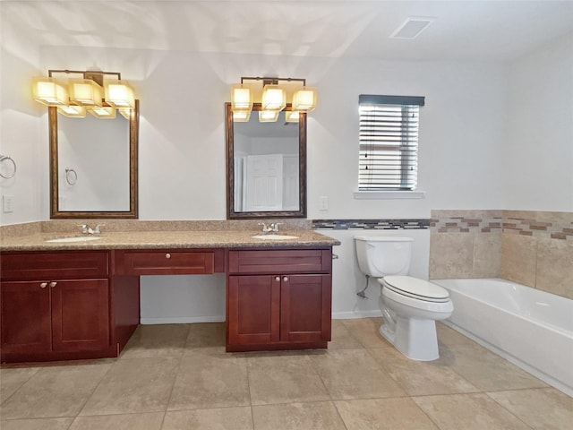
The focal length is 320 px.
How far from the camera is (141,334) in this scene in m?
2.53

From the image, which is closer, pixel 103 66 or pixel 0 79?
pixel 0 79

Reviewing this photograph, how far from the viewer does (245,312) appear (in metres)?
2.17

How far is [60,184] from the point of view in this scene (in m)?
2.54

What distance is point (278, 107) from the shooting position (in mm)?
2580

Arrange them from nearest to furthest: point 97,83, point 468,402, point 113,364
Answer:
point 468,402
point 113,364
point 97,83

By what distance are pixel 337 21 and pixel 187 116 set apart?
1.36 metres

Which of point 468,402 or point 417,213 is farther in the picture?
point 417,213

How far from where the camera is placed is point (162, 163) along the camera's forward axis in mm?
2648

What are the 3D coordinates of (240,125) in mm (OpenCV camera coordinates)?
(-386, -747, 2678)

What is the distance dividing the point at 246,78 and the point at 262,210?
1.10m

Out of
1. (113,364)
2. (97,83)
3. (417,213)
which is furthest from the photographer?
(417,213)

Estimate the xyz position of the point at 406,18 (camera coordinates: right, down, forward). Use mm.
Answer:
(813, -1326, 2156)

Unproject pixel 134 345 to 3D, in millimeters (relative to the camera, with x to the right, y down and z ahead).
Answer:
(-1111, 953, 2338)

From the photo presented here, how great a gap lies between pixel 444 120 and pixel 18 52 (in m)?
3.41

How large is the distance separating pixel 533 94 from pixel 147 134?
3267 millimetres

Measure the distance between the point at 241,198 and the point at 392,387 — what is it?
1.74m

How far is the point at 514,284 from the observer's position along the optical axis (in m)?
2.81

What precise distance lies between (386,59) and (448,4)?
32.5 inches

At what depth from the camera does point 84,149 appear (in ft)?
8.39

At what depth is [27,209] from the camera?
238 cm

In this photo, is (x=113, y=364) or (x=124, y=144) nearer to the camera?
(x=113, y=364)

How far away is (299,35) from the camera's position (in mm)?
2365
